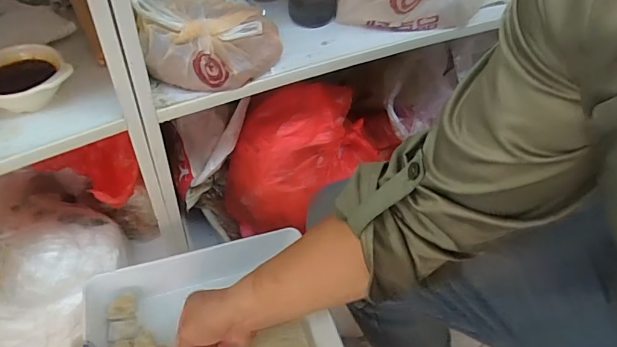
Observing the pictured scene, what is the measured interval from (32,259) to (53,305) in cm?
7.9

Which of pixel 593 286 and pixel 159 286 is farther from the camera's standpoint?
pixel 159 286

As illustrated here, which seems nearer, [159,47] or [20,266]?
[159,47]

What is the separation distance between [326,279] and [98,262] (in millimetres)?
446

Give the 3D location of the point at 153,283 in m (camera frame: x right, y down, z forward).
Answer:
(-0.221, 0.156, 0.619)

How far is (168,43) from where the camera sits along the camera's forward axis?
504 mm

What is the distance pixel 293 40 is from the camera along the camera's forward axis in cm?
62.5

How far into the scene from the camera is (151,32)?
0.504 m

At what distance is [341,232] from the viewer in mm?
449

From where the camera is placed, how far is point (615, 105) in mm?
225

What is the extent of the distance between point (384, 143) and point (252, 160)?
0.362 metres

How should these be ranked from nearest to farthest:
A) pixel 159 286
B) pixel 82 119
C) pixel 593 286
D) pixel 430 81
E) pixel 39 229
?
pixel 593 286 < pixel 82 119 < pixel 159 286 < pixel 39 229 < pixel 430 81

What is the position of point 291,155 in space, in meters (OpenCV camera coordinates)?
(-0.028, -0.030, 0.721)

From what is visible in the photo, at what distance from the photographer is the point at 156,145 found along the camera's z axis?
0.546 m

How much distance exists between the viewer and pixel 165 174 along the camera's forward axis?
0.596 meters

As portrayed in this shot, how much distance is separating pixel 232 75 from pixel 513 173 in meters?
0.349

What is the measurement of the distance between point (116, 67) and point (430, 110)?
2.283 feet

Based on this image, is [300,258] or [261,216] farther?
[261,216]

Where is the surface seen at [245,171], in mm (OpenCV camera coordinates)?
(-108, -4, 738)

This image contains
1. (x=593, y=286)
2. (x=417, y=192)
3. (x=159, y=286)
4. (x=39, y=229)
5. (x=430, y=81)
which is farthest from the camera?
(x=430, y=81)

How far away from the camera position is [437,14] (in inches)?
25.20

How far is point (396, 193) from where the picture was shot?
0.378m

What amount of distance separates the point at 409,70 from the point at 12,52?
685 millimetres
